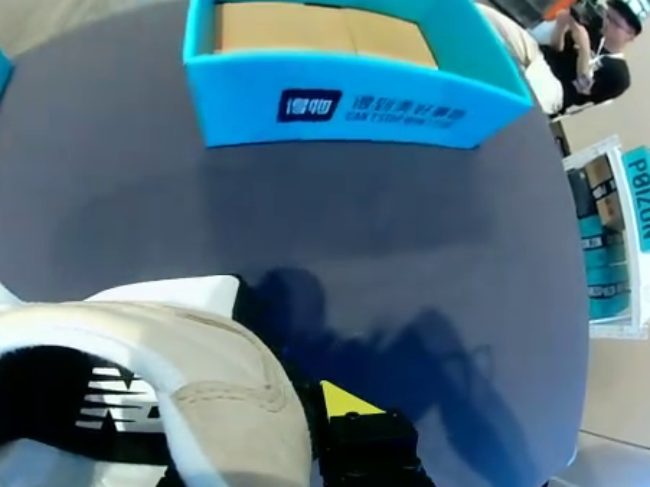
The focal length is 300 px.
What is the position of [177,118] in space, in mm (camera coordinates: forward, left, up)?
(311, 171, 154)

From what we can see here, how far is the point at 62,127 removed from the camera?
27.0 centimetres

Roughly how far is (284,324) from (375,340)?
101 millimetres

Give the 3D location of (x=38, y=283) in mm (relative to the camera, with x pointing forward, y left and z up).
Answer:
(232, 332, -36)

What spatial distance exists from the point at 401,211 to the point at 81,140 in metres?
0.41

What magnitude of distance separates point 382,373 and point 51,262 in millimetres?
406

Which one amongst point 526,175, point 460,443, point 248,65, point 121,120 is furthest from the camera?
point 526,175

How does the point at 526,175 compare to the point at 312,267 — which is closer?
the point at 312,267

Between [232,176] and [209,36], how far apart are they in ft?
0.61

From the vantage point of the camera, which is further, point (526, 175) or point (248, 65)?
point (526, 175)

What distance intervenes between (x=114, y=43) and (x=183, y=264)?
1.257 feet

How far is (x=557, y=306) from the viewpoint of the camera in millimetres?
406

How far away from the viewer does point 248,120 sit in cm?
27.7

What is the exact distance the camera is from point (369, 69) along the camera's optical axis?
225 mm

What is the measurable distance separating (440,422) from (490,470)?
0.17 meters

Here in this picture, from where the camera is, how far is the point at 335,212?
33.3 cm

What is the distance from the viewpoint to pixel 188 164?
30.3 cm

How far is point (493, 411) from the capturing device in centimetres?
34.0

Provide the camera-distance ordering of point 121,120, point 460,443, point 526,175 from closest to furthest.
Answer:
point 121,120 < point 460,443 < point 526,175

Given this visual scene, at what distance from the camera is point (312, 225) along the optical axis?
323 millimetres

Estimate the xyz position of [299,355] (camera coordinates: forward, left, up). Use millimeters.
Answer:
(294, 26, -114)

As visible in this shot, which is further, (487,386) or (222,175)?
(487,386)

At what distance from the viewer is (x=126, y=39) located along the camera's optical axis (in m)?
0.31
